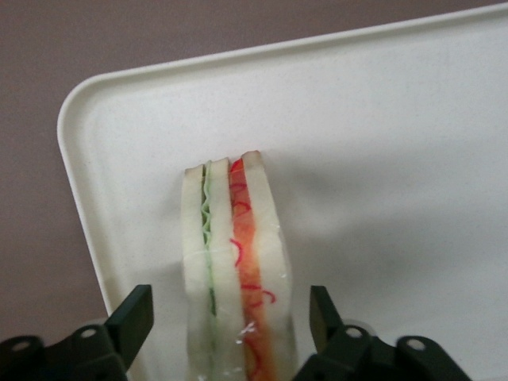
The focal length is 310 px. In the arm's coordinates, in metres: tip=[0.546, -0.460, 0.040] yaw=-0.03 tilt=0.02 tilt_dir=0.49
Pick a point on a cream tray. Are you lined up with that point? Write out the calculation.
Cream tray: at (381, 143)
Where the gripper would land: (233, 293)
Gap right in the picture: about 0.091 m
Gap up in the picture: about 0.078 m
Picture right, in the arm's axes = (cos(yaw), sin(yaw)) = (cos(-0.03), sin(-0.03)) = (1.000, -0.030)
Picture up, in the arm's axes = (-sin(yaw), cos(yaw)) = (0.030, 1.000)
Move = gap right * picture right + gap up * picture up = 0.091 * (1.000, -0.030) + 0.078 * (0.030, 1.000) = (0.093, 0.075) m
Target = tip + move = (0.546, -0.460) + (0.093, 0.075) = (0.639, -0.385) m
Distance to move = sqrt(0.093^2 + 0.075^2) = 0.119 m
Lined up (within 0.02 m)? 0.119 >= 0.02, so no
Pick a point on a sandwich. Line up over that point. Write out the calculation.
Sandwich: at (234, 254)
Where the gripper would land: (233, 293)
Gap right in the picture: about 0.001 m
Gap up in the picture: about 0.028 m
Picture right, in the arm's axes = (cos(yaw), sin(yaw)) = (cos(-0.03), sin(-0.03)) = (1.000, -0.030)
Picture up, in the arm's axes = (-sin(yaw), cos(yaw)) = (0.030, 1.000)
Move = gap right * picture right + gap up * picture up = 0.001 * (1.000, -0.030) + 0.028 * (0.030, 1.000) = (0.002, 0.028) m
Target = tip + move = (0.546, -0.460) + (0.002, 0.028) = (0.548, -0.432) m
Distance to move = sqrt(0.002^2 + 0.028^2) = 0.028 m
Lined up before moving (within 0.02 m)? 0.028 >= 0.02, so no
